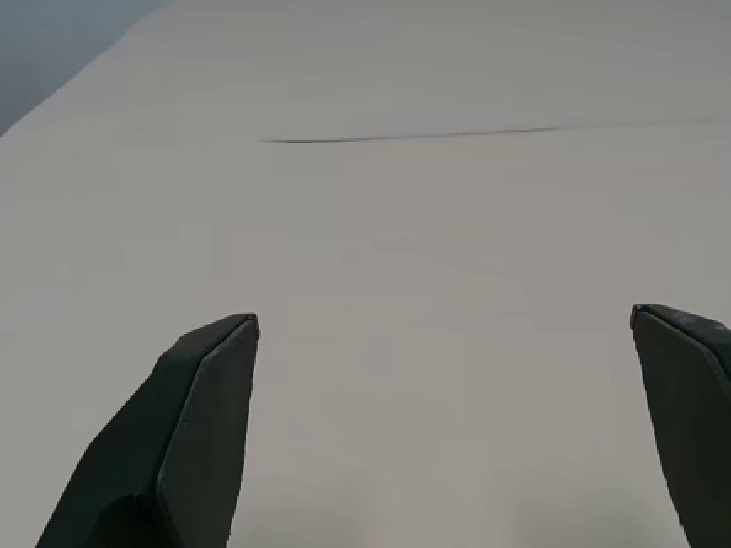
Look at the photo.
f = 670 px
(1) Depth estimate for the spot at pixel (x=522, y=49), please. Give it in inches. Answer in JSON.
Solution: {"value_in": 21.8}
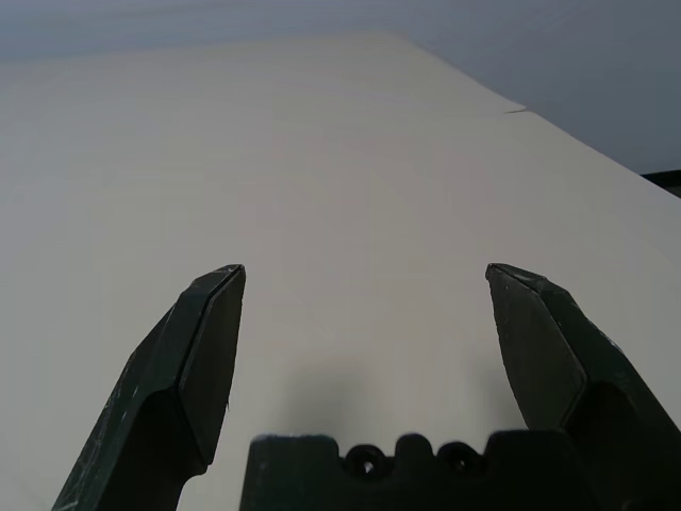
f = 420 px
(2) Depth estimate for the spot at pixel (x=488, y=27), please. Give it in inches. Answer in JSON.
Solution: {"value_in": 27.5}
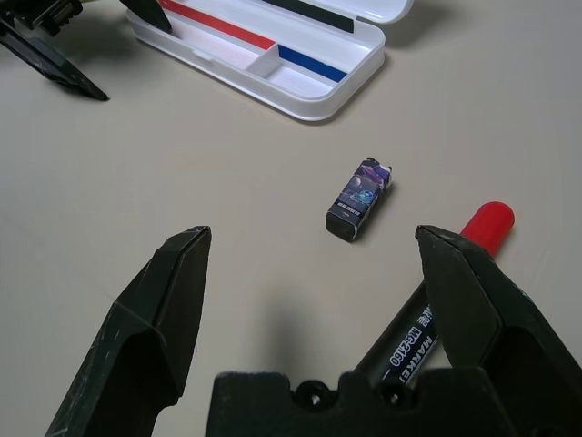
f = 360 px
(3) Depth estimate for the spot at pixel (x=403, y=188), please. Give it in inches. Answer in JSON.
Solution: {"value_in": 7.3}
